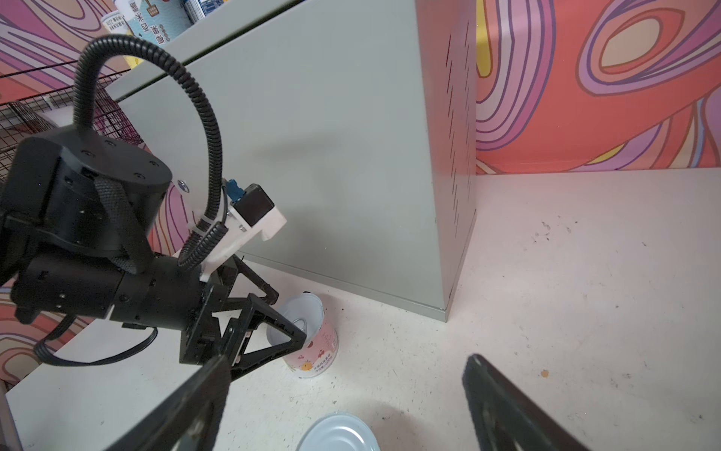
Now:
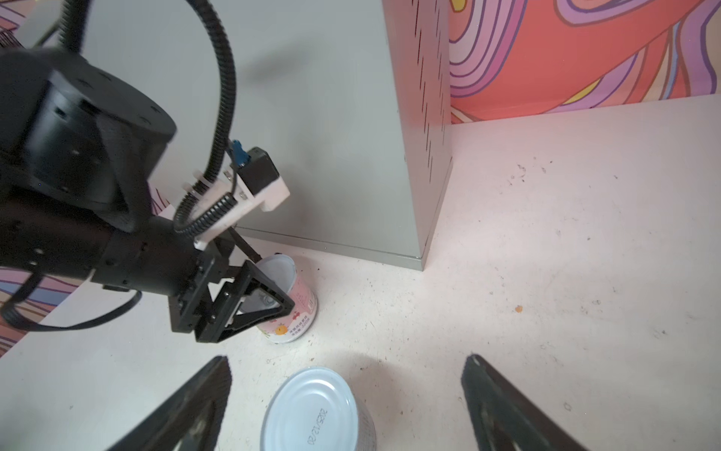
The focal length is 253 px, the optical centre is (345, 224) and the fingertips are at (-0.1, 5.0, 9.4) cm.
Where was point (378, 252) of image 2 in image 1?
[402, 299]
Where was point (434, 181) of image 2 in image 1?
[459, 236]
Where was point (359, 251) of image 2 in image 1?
[383, 296]
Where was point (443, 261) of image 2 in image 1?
[466, 314]
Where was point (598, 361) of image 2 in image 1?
[630, 441]
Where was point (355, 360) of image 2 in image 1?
[377, 408]
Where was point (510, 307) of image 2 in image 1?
[535, 370]
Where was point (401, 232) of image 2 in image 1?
[425, 282]
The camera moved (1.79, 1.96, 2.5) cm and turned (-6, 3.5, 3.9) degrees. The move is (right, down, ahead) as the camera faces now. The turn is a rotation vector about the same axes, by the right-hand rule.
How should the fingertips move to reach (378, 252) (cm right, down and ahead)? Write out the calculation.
In image 1: (402, 299)
Lens distortion: small, but non-square pixels can throw off triangulation
Estimated depth ~ 32.6 cm
Right of the camera ~ 4.3 cm
Down from the camera ~ 3.4 cm
Offset = (right, down, depth) - fingertips = (4.3, 3.4, 32.6) - (-0.1, 5.0, 9.4) = (4.4, -1.6, 23.2) cm
If I closed now, would that point be between the fingertips? no
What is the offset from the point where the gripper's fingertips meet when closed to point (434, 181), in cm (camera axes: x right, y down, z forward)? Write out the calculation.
In image 1: (459, 236)
Lens distortion: small, but non-square pixels can throw off triangulation
Estimated depth ~ 31.5 cm
Right of the camera ~ 11.1 cm
Down from the camera ~ -5.0 cm
Offset = (right, down, depth) - fingertips = (11.1, -5.0, 31.5) - (-0.1, 5.0, 9.4) = (11.2, -10.0, 22.1) cm
If I closed now, would that point be between the fingertips? no
